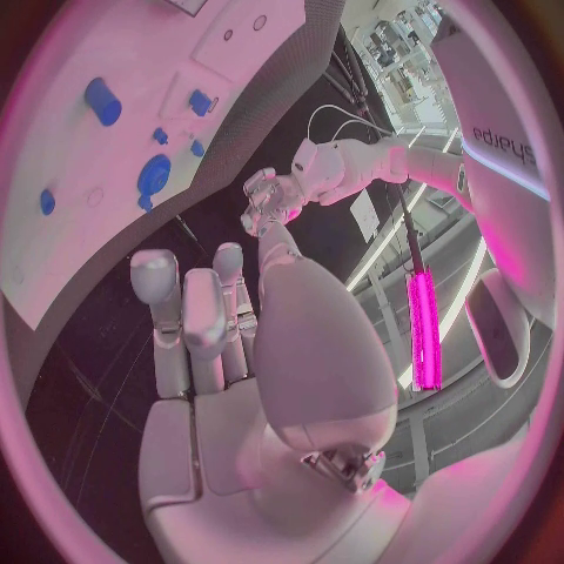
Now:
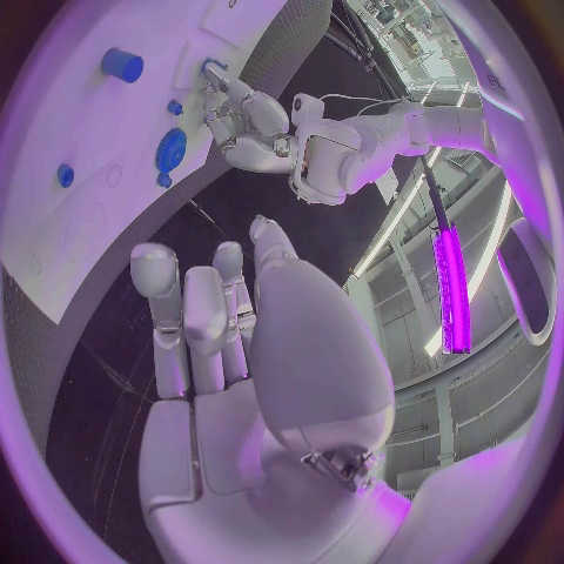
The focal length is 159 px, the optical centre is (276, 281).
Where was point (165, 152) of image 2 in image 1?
[147, 177]
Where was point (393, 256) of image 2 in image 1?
[370, 289]
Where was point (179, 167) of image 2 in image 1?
[161, 191]
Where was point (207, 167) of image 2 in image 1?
[191, 190]
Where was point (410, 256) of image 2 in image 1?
[387, 290]
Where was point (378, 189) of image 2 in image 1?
[360, 228]
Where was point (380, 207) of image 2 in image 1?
[360, 243]
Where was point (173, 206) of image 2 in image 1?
[153, 225]
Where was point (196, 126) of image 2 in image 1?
[182, 153]
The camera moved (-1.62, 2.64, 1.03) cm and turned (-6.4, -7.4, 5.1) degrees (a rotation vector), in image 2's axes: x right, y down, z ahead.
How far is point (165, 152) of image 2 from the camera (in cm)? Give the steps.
In image 1: (147, 177)
Lens distortion: too large to triangulate
Depth ≈ 16.6 cm
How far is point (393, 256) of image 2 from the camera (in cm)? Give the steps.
In image 1: (370, 289)
Lens distortion: too large to triangulate
Depth ≈ 243.8 cm
